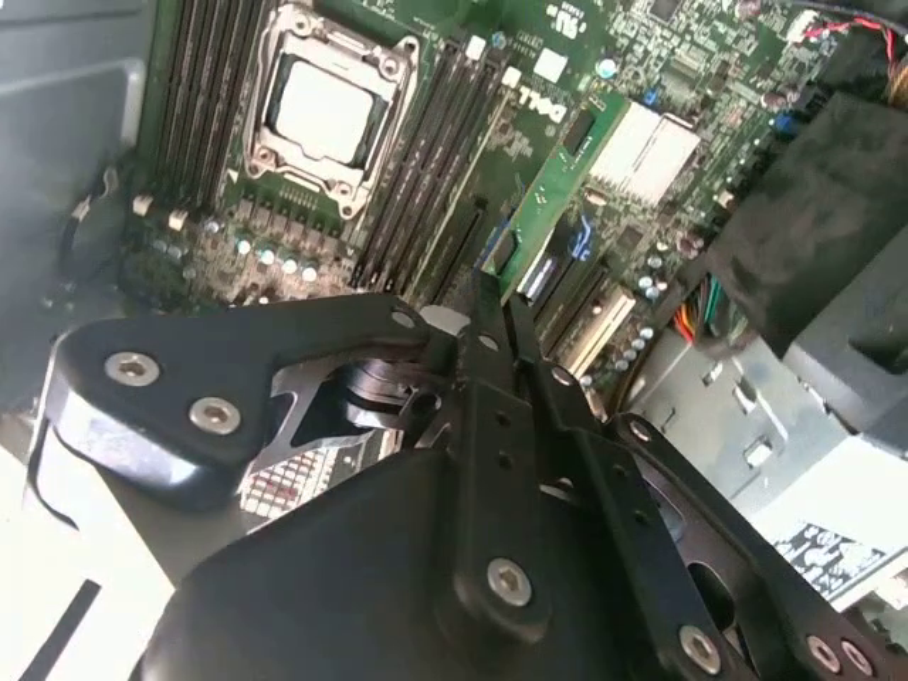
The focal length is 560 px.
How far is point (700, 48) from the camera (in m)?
0.271
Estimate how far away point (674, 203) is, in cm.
31.1
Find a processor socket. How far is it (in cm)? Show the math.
Location: (332, 91)
Edges: (303, 185), (348, 29)
Apparent span = sqrt((348 - 303)**2 + (185 - 29)**2) = 162 px
True span ~ 8.2 cm
Depth = focal length * true span / apparent span = 560 * 8.2 / 162 = 28.3 cm
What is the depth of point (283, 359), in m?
0.088
